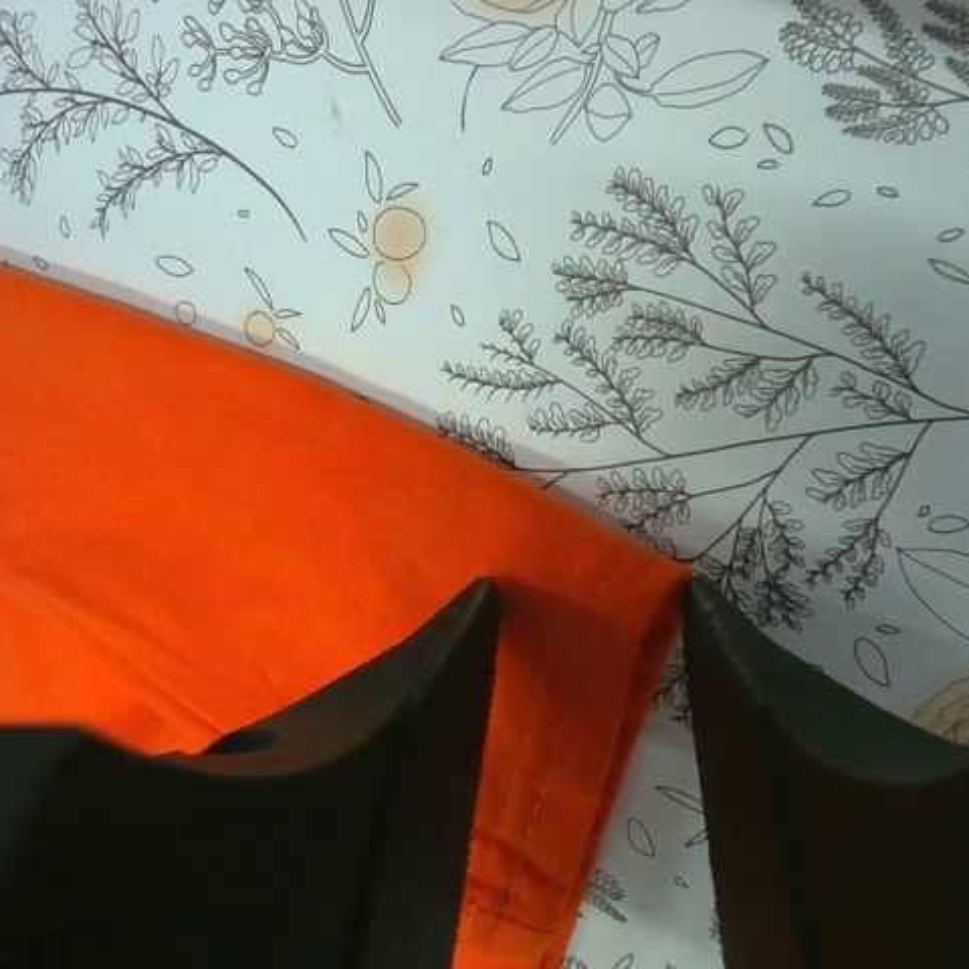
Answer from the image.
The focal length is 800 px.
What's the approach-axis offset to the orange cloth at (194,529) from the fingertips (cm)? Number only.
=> 3.0
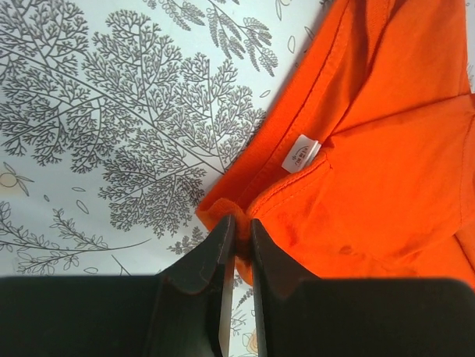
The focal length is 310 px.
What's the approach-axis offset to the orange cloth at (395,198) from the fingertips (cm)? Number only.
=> 8.0
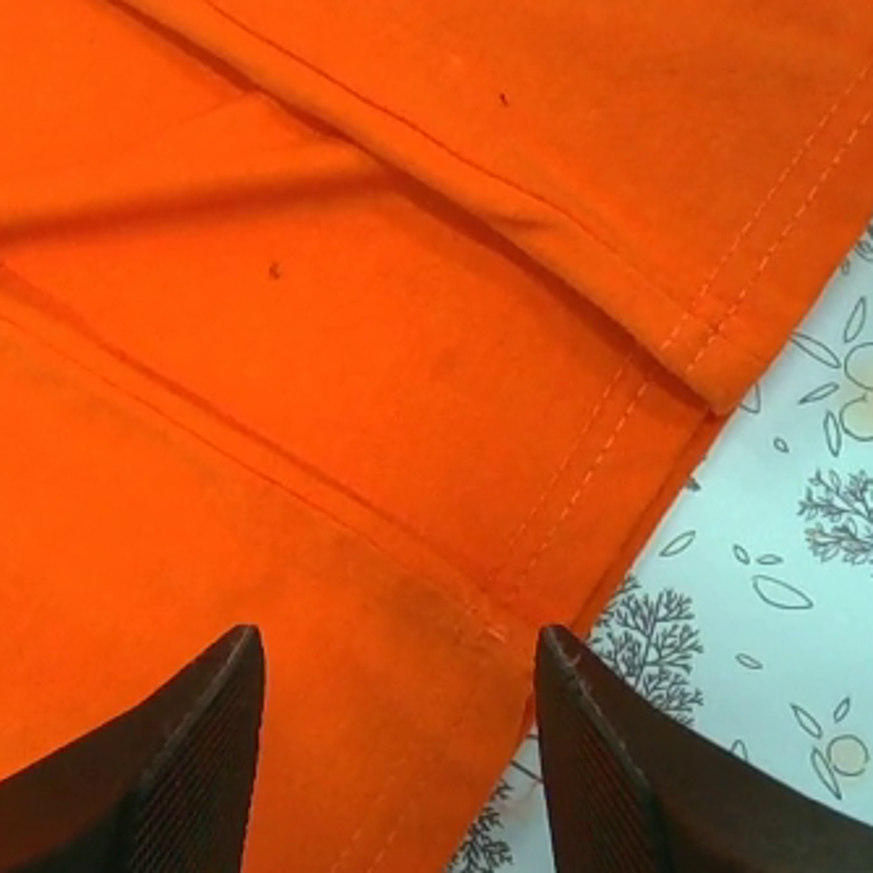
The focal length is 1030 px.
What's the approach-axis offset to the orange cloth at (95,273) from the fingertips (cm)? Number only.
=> 9.7
